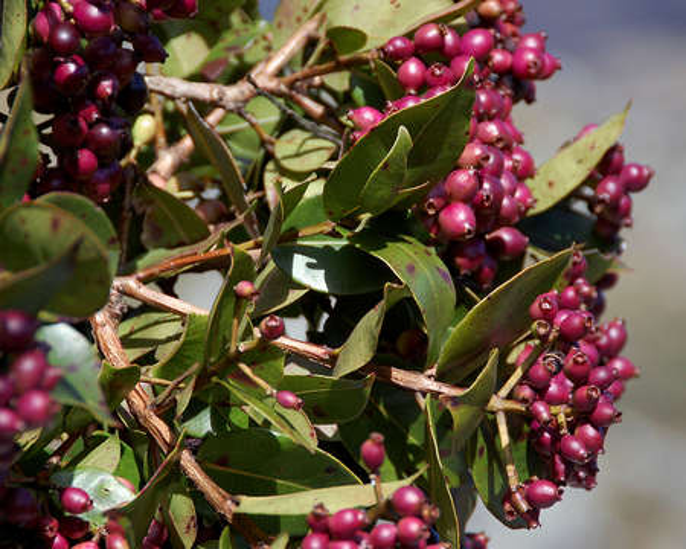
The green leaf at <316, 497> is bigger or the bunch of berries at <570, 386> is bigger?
bunch of berries
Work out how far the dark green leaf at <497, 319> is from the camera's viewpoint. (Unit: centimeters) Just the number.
44.6
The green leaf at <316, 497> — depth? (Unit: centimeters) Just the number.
39.0
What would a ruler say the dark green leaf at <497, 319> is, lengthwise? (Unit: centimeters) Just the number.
5.4
